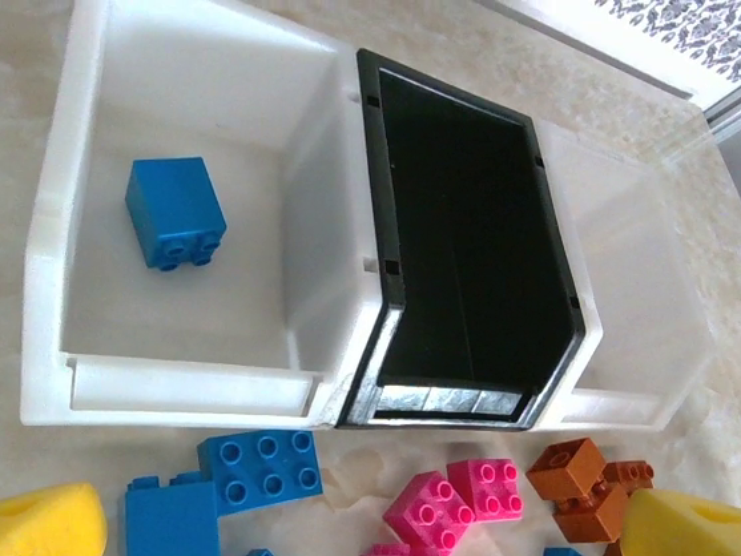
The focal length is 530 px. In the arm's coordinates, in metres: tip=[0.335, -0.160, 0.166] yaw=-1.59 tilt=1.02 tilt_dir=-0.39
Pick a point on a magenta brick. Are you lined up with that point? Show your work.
Magenta brick: at (487, 482)
Spot straight below the gripper: (193, 547)
Gap right in the image ≈ 0.147 m
Gap up in the image ≈ 0.036 m
Image right, in the arm's axes = (cos(yaw), sin(yaw)) = (cos(-1.59), sin(-1.59)) = (-0.019, -1.000)
Image up, in the arm's axes = (-sin(yaw), cos(yaw)) = (1.000, -0.019)
Move = gap right × image right + gap up × image up = 0.147 × (-0.019, -1.000) + 0.036 × (1.000, -0.019) = (0.033, -0.148) m
Goal = tip + move = (0.335, -0.160) + (0.033, -0.148) = (0.368, -0.308) m
Length of the move = √(0.033² + (-0.148)²) = 0.152 m
Lined up (within 0.02 m)? 0.152 ≥ 0.02, so no
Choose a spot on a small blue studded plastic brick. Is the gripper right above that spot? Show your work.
Small blue studded plastic brick: at (262, 468)
Spot straight below the gripper: (193, 547)
Gap right in the image ≈ 0.027 m
Gap up in the image ≈ 0.032 m
Image right, in the arm's axes = (cos(yaw), sin(yaw)) = (cos(-1.59), sin(-1.59)) = (-0.019, -1.000)
Image up, in the arm's axes = (-sin(yaw), cos(yaw)) = (1.000, -0.019)
Move = gap right × image right + gap up × image up = 0.027 × (-0.019, -1.000) + 0.032 × (1.000, -0.019) = (0.031, -0.028) m
Goal = tip + move = (0.335, -0.160) + (0.031, -0.028) = (0.366, -0.188) m
Length of the move = √(0.031² + (-0.028)²) = 0.042 m
Lined up (within 0.02 m)? 0.042 ≥ 0.02, so no
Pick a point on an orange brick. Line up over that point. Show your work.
Orange brick: at (567, 471)
Spot straight below the gripper: (193, 547)
Gap right in the image ≈ 0.200 m
Gap up in the image ≈ 0.045 m
Image right, in the arm's axes = (cos(yaw), sin(yaw)) = (cos(-1.59), sin(-1.59)) = (-0.019, -1.000)
Image up, in the arm's axes = (-sin(yaw), cos(yaw)) = (1.000, -0.019)
Move = gap right × image right + gap up × image up = 0.200 × (-0.019, -1.000) + 0.045 × (1.000, -0.019) = (0.041, -0.201) m
Goal = tip + move = (0.335, -0.160) + (0.041, -0.201) = (0.376, -0.361) m
Length of the move = √(0.041² + (-0.201)²) = 0.205 m
Lined up already (within 0.02 m)? 0.205 ≥ 0.02, so no
